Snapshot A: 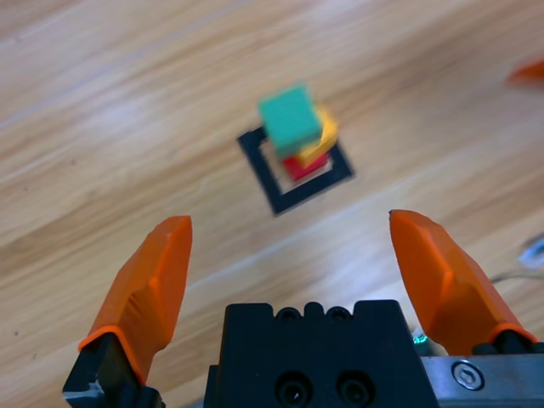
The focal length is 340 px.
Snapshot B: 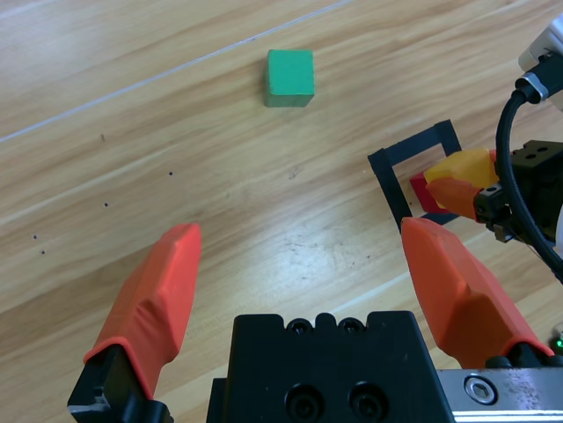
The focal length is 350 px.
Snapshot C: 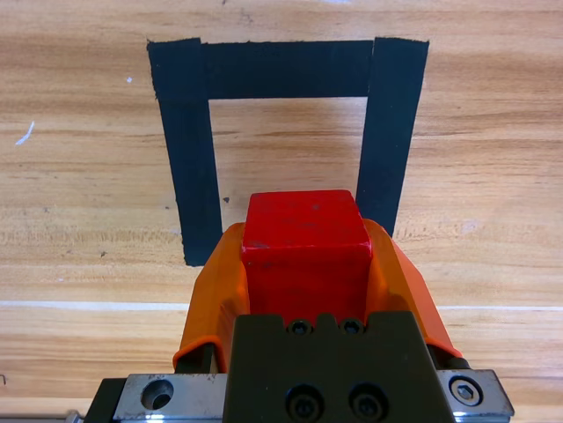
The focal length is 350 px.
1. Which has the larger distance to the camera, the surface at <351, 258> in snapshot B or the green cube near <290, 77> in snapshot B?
From the camera's viewpoint, the farther of the surface at <351, 258> in snapshot B and the green cube near <290, 77> in snapshot B is the surface at <351, 258> in snapshot B.
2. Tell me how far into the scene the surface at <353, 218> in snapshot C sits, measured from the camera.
The camera depth at the surface at <353, 218> in snapshot C is 0.119 m.
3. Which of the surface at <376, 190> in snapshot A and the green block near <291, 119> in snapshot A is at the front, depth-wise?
When the surface at <376, 190> in snapshot A and the green block near <291, 119> in snapshot A are compared by distance to the camera, the closer is the green block near <291, 119> in snapshot A.
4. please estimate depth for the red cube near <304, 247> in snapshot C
The distance between the lens and the red cube near <304, 247> in snapshot C is 0.108 m.
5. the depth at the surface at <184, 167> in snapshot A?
The z-distance from the camera to the surface at <184, 167> in snapshot A is 0.389 m.
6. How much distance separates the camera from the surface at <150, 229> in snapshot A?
The surface at <150, 229> in snapshot A sits 0.384 m from the camera.
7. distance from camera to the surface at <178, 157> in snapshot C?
The range from the camera to the surface at <178, 157> in snapshot C is 0.148 m.
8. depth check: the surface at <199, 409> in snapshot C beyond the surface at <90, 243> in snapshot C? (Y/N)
N
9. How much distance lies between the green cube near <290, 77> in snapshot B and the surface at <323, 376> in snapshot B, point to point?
As the crow flies, the green cube near <290, 77> in snapshot B to the surface at <323, 376> in snapshot B is 0.284 m.
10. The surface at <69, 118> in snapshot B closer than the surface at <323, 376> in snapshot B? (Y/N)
N
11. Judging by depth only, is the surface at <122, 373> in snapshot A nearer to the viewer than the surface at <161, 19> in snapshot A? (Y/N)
Y
